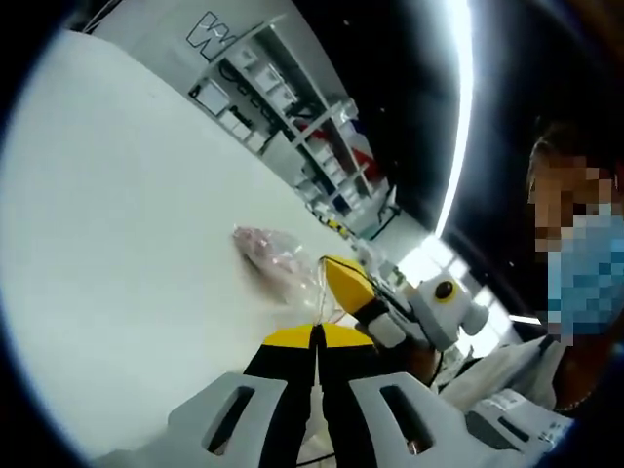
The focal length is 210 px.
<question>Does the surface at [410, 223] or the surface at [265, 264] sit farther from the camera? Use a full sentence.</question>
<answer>Comparing the surface at [265, 264] and the surface at [410, 223], the more distant object is the surface at [410, 223].</answer>
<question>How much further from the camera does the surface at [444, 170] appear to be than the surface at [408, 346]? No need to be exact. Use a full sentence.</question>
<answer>Relative to the surface at [408, 346], the surface at [444, 170] is further back by 3361 mm.</answer>
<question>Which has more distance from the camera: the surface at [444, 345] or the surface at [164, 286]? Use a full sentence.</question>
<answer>For the surface at [164, 286] versus the surface at [444, 345], the deeper object is the surface at [444, 345].</answer>
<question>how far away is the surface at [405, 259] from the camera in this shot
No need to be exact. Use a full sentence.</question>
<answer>The distance between the lens and the surface at [405, 259] is 5193 mm.</answer>
